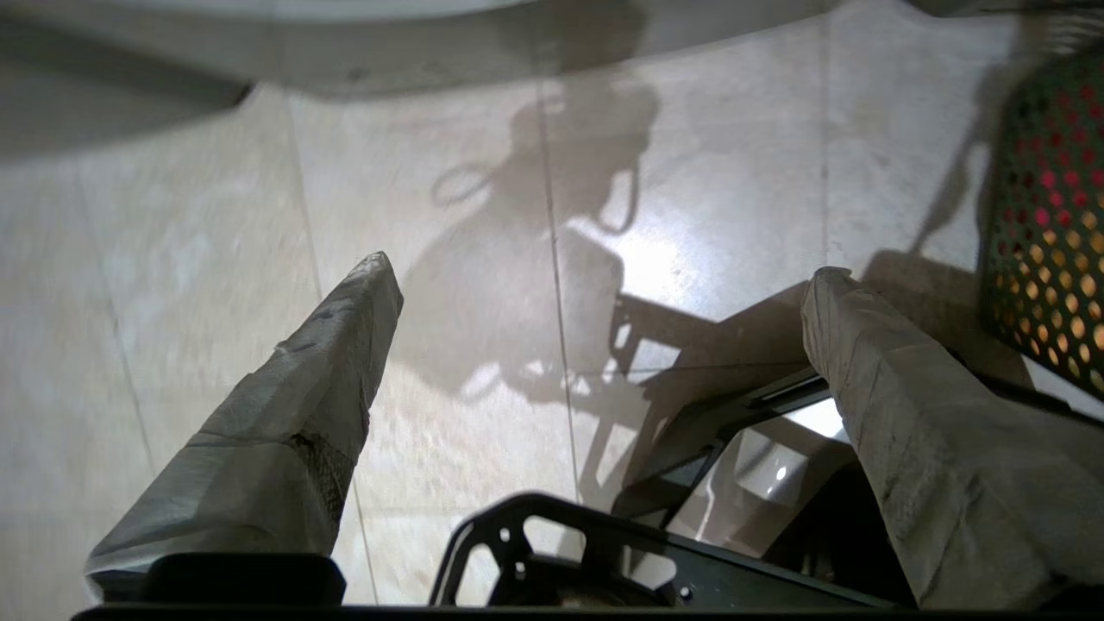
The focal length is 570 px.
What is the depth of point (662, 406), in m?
0.789
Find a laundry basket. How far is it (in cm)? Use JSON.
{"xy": [1048, 224], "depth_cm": 54.8}
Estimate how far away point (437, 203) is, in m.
0.746
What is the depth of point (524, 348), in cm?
80.5
